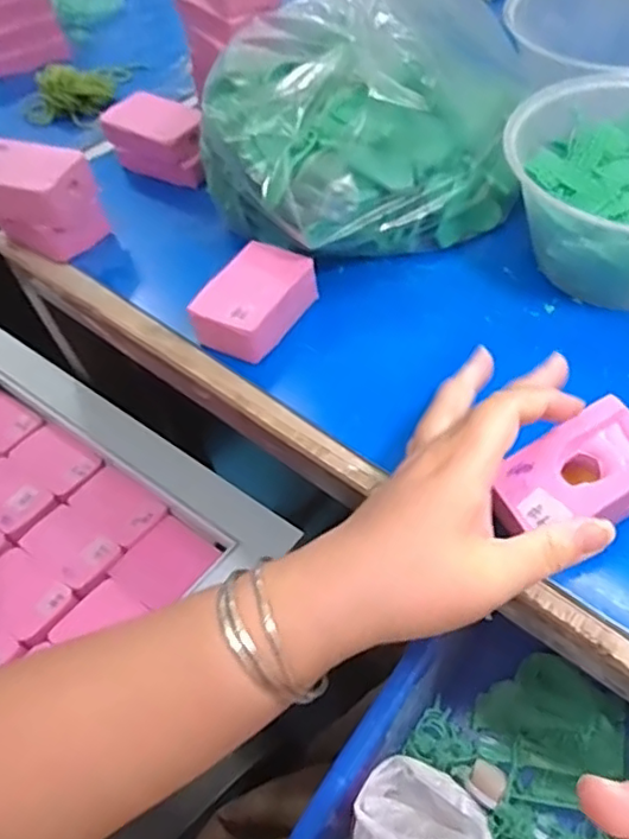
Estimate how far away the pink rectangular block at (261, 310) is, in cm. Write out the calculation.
Edge pixels: (294, 252), (209, 349)
Actual span ≈ 7.7 cm
Span in pixels = sqrt((294 - 209)^2 + (349 - 252)^2) = 129 px
Focal length ≈ 690 px
Distance = focal length * actual span / span in pixels = 690 * 7.7 / 129 = 41.2 cm
